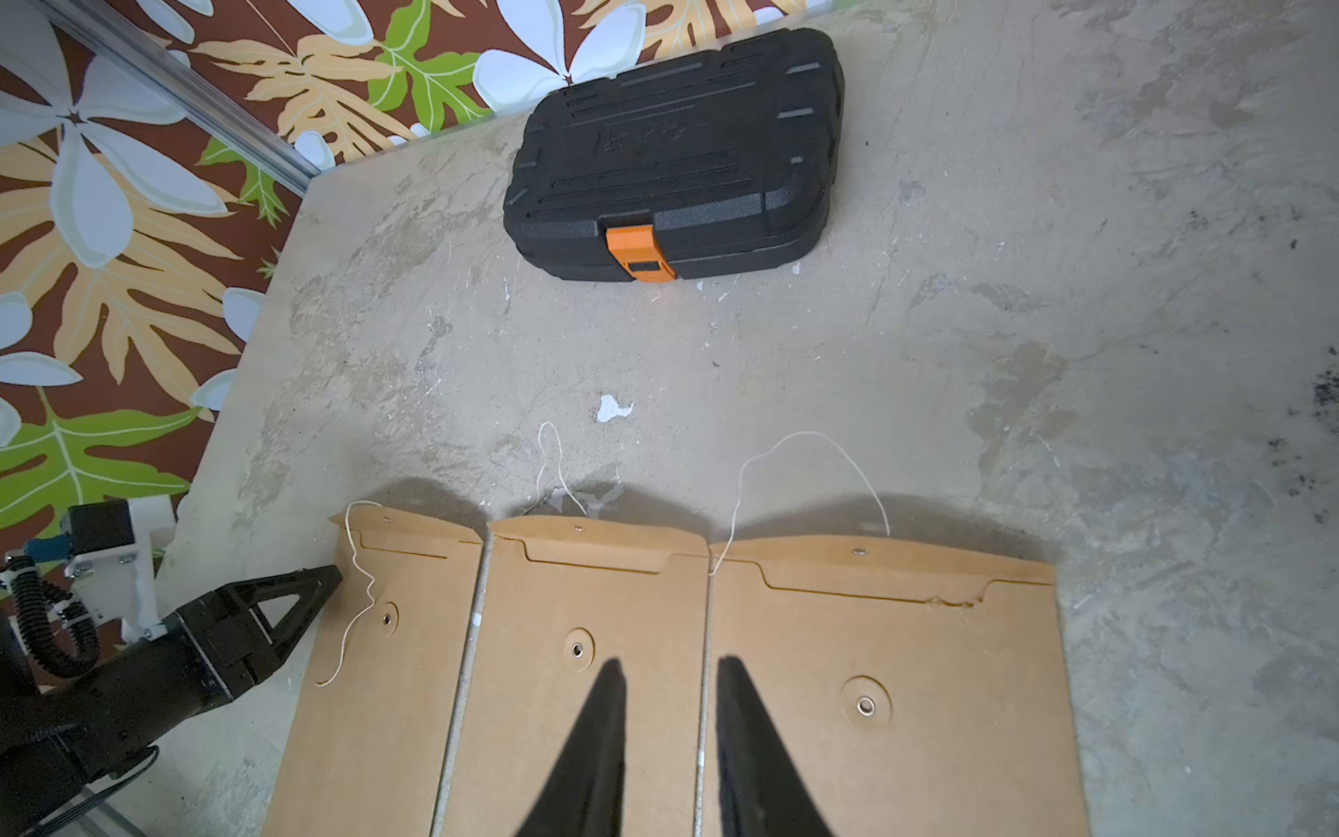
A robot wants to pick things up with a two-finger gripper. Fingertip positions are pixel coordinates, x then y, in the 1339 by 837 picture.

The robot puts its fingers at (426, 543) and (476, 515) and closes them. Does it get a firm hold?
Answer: No

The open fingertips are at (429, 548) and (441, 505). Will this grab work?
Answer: Yes

